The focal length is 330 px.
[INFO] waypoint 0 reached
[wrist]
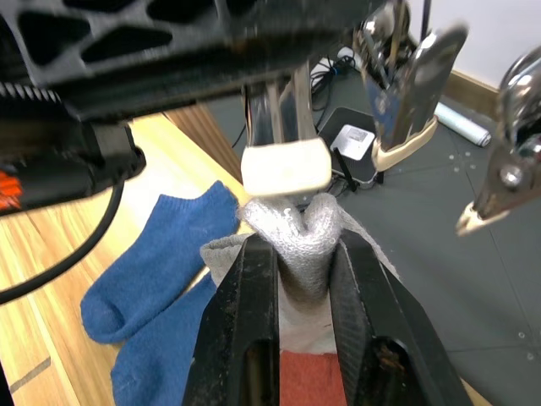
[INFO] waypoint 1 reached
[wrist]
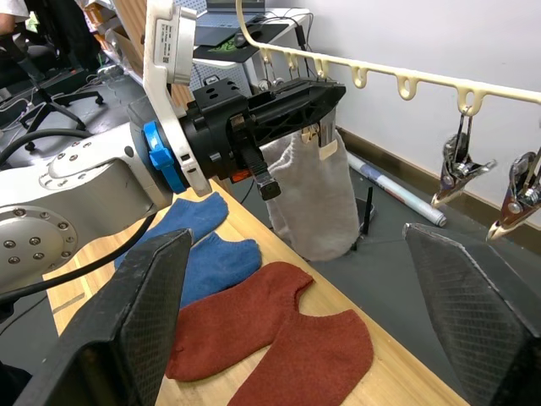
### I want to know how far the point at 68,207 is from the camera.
19.2 cm

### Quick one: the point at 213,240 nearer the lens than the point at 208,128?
no

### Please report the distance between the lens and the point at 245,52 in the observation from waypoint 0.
6.5 cm

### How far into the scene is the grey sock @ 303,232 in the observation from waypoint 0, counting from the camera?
8.1 cm

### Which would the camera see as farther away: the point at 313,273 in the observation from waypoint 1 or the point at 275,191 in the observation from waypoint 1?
the point at 313,273 in the observation from waypoint 1

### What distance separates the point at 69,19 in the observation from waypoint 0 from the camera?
5.8 cm

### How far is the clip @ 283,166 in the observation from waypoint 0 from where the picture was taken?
8.1 cm

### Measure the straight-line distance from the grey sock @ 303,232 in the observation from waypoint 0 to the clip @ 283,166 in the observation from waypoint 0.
1.7 cm

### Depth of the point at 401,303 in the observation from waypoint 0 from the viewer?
6.6 cm

